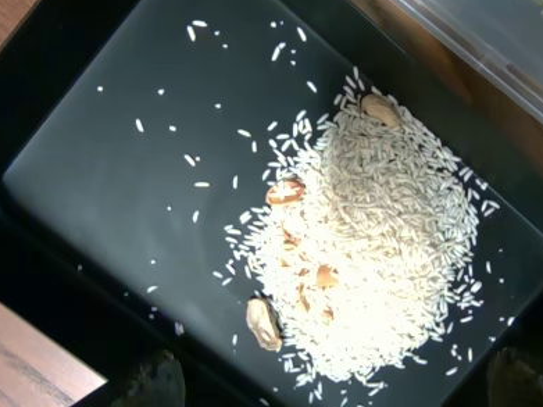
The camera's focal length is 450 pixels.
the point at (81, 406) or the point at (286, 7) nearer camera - the point at (81, 406)
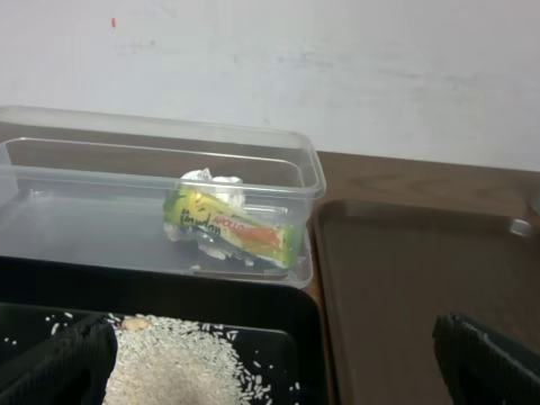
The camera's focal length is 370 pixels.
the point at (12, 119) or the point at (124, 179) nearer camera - the point at (124, 179)
